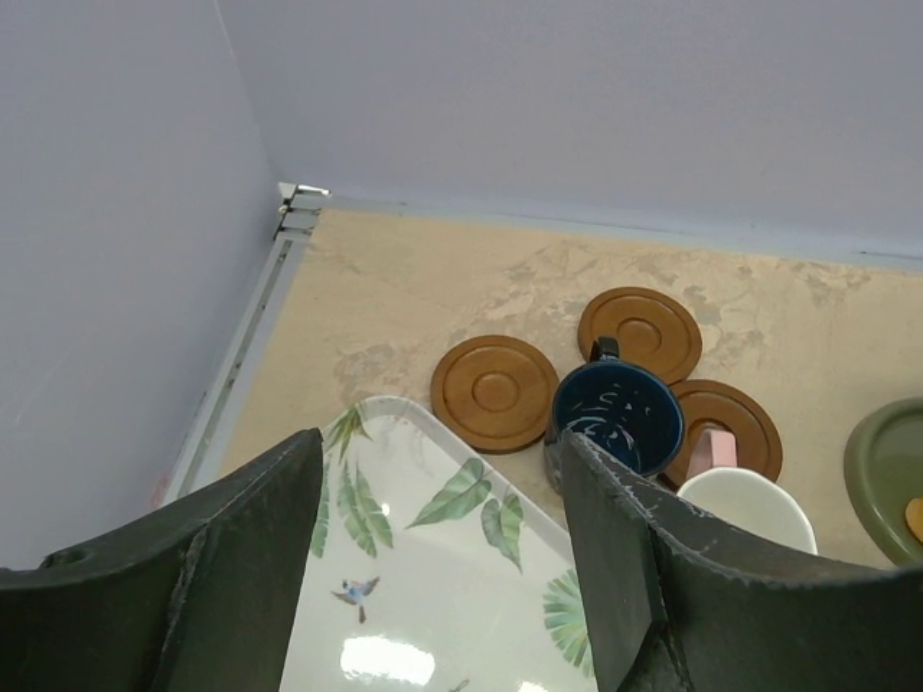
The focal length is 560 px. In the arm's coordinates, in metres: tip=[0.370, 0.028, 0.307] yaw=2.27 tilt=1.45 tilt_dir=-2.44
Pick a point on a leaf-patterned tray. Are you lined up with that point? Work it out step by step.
Leaf-patterned tray: at (440, 587)
Spot straight below the gripper: (458, 623)
Offset right in the picture ≈ -0.012 m
Offset up in the picture ≈ 0.023 m
Picture right, in the arm's axes = (cos(yaw), sin(yaw)) = (cos(2.27), sin(2.27)) = (-0.644, 0.765)
Picture up, in the arm's axes = (-sin(yaw), cos(yaw)) = (-0.765, -0.644)
Move = offset right × picture right + offset up × picture up = -0.012 × (-0.644, 0.765) + 0.023 × (-0.765, -0.644) = (-0.010, -0.024) m
Target = tip + move = (0.370, 0.028) + (-0.010, -0.024) = (0.360, 0.004) m
Length of the move = √((-0.010)² + (-0.024)²) = 0.026 m
Lined up (within 0.02 m)? 0.026 ≥ 0.02, so no
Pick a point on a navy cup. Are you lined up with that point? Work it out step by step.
Navy cup: at (610, 400)
Spot straight below the gripper: (458, 623)
Offset right in the picture ≈ 0.114 m
Offset up in the picture ≈ 0.145 m
Picture right, in the arm's axes = (cos(yaw), sin(yaw)) = (cos(2.27), sin(2.27)) = (-0.644, 0.765)
Picture up, in the arm's axes = (-sin(yaw), cos(yaw)) = (-0.765, -0.644)
Move = offset right × picture right + offset up × picture up = 0.114 × (-0.644, 0.765) + 0.145 × (-0.765, -0.644) = (-0.184, -0.006) m
Target = tip + move = (0.370, 0.028) + (-0.184, -0.006) = (0.186, 0.022) m
Length of the move = √((-0.184)² + (-0.006)²) = 0.184 m
Lined up (within 0.02 m)? 0.184 ≥ 0.02, so no
